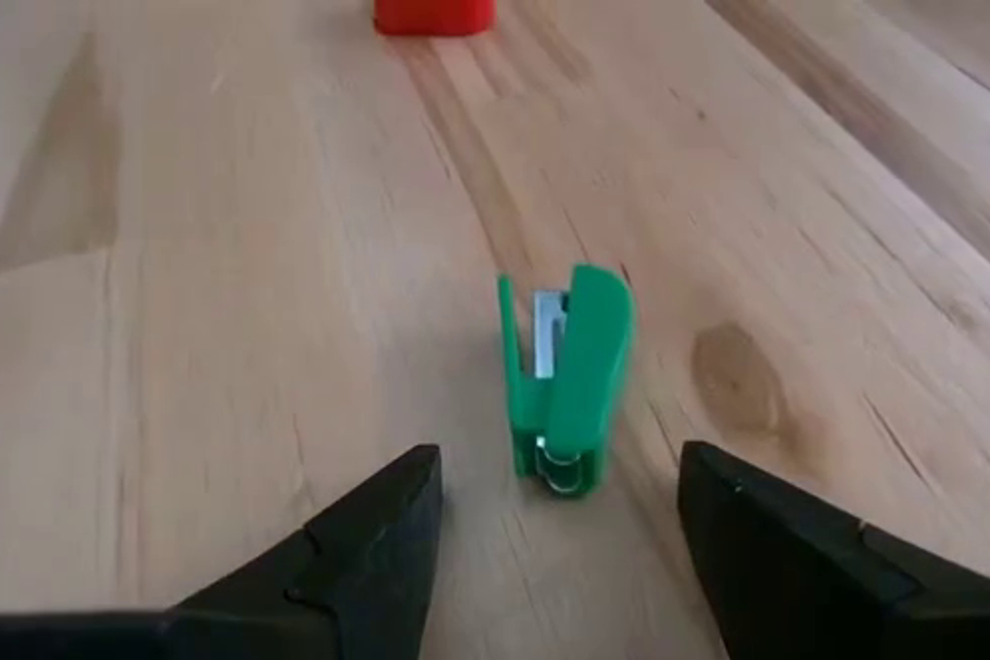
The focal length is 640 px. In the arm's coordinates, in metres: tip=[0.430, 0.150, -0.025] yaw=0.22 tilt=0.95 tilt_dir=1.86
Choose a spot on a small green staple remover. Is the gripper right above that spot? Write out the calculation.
Small green staple remover: at (567, 382)
Where the gripper would land: (570, 470)
Error right in the image: about 0.000 m
Error up in the image: about 0.010 m
Image right, in the arm's axes = (cos(yaw), sin(yaw)) = (cos(0.22), sin(0.22)) = (0.976, 0.218)
Image up, in the arm's axes = (-sin(yaw), cos(yaw)) = (-0.218, 0.976)
Move = error right * image right + error up * image up = 0.000 * (0.976, 0.218) + 0.010 * (-0.218, 0.976) = (-0.002, 0.010) m
New position = tip + move = (0.430, 0.150) + (-0.002, 0.010) = (0.428, 0.160) m
Length of the move = sqrt((-0.002)^2 + 0.010^2) = 0.010 m
Lined up (within 0.02 m)? 0.010 < 0.02, so yes
